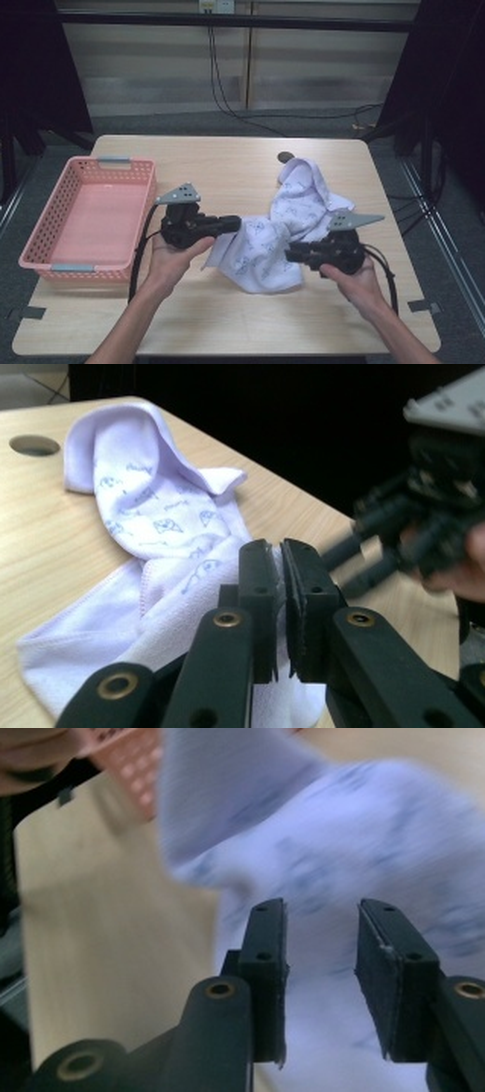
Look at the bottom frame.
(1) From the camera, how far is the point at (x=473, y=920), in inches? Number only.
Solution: 5.9
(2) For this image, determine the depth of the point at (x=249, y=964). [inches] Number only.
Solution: 2.9
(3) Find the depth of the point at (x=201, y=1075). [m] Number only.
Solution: 0.051
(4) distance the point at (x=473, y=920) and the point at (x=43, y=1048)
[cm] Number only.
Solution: 25.9
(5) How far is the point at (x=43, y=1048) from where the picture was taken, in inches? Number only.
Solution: 9.9
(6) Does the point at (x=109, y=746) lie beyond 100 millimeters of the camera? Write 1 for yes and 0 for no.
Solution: 1
